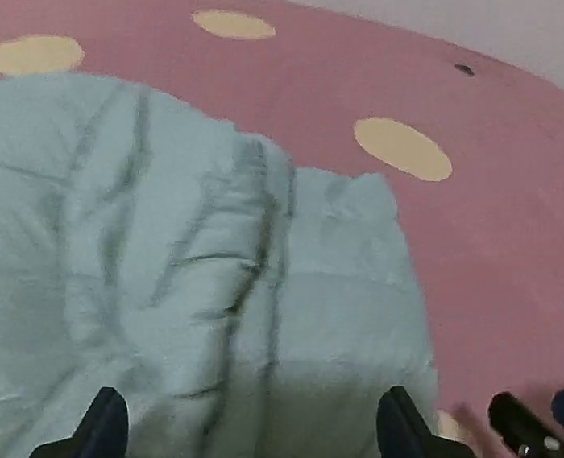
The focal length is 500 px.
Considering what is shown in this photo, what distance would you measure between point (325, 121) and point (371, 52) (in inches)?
9.68

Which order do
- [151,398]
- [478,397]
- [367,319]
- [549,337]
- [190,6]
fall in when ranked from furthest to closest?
[190,6] → [549,337] → [478,397] → [367,319] → [151,398]

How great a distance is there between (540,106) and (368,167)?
0.503 metres

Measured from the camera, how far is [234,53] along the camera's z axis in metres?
0.557

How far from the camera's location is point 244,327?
0.189 meters

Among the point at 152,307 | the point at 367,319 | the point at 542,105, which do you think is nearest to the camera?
the point at 152,307

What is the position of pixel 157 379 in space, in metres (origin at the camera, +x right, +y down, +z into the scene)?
(-0.043, 0.052, 0.162)

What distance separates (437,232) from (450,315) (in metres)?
0.091

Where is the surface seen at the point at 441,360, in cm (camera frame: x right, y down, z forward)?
(10.8, 8.6, 31.2)

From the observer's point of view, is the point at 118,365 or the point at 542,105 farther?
the point at 542,105

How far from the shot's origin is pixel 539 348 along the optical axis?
13.46 inches

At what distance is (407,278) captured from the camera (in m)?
0.256

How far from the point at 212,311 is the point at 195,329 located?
0.034 feet

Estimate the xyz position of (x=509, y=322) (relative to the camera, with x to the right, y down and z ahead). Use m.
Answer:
(0.179, 0.069, 0.354)

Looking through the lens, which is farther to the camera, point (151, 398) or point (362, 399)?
point (362, 399)

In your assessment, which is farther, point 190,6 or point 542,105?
point 542,105

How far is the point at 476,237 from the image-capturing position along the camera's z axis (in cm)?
42.2

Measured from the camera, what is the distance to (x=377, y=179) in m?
0.317

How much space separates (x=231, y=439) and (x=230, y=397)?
0.052 ft

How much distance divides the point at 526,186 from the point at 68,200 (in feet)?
1.611

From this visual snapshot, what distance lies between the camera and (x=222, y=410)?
164 millimetres

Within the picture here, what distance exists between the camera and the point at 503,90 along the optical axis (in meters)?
0.742

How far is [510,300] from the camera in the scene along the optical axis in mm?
374
